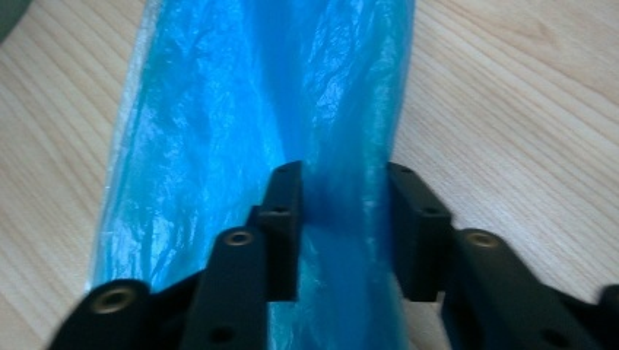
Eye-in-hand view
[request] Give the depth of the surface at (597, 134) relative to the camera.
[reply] Its depth is about 0.117 m.
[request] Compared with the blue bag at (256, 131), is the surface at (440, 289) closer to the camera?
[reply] Yes
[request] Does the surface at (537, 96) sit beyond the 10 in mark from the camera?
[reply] No
